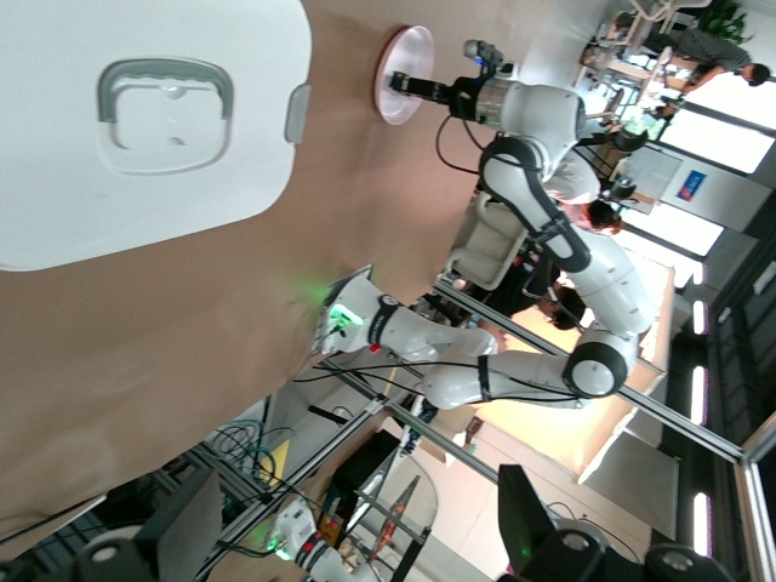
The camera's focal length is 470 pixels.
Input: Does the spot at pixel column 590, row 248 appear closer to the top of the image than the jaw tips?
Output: Yes
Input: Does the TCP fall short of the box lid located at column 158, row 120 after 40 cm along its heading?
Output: No
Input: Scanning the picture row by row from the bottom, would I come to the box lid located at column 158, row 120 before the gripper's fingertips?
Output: No
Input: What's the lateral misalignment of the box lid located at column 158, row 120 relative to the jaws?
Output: Left 18 cm
